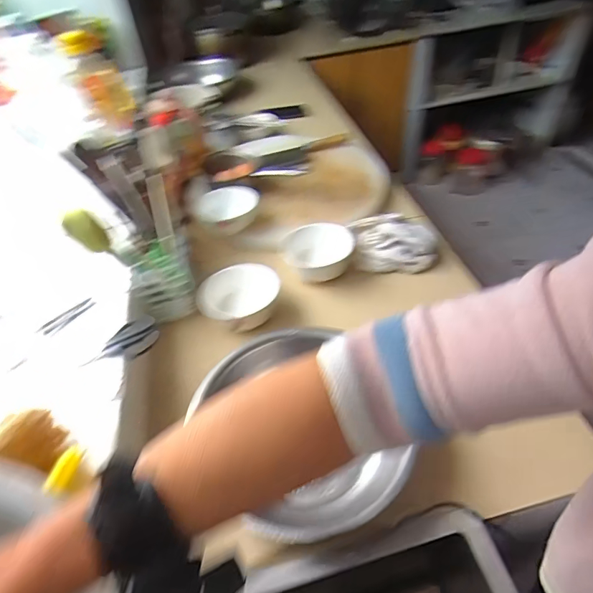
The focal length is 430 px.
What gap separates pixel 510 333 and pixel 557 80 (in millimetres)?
2587

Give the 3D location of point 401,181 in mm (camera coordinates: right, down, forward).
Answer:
(555, -608, 2252)

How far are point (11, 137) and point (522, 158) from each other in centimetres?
231.0

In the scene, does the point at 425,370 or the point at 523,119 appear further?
the point at 523,119

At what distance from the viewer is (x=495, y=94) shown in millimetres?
2147

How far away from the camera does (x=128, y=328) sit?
620 millimetres

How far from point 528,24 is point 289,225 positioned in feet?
6.896

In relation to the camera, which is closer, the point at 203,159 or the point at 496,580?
the point at 496,580

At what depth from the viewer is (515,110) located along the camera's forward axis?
7.270 feet

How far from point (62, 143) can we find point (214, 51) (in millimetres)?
989

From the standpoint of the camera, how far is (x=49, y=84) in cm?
92.8

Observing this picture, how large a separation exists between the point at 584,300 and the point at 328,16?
2458mm

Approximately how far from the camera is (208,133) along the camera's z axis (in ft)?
3.834

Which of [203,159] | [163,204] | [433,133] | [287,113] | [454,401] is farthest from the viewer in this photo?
[433,133]

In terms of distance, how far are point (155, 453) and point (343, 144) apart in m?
0.996

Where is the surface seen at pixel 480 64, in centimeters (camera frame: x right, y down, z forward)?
(90.5, -114.2, 210.0)

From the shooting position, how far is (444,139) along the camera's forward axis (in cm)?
217.4

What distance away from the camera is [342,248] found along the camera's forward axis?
0.850 metres

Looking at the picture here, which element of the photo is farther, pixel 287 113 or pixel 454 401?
pixel 287 113

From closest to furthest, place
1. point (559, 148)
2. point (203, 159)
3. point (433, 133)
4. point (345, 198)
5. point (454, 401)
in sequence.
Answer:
point (454, 401)
point (345, 198)
point (203, 159)
point (433, 133)
point (559, 148)

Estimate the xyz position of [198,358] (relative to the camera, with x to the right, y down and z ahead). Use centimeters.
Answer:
(-16.1, 10.1, 70.4)

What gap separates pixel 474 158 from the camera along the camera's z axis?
221.3cm

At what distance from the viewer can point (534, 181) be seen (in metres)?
2.255
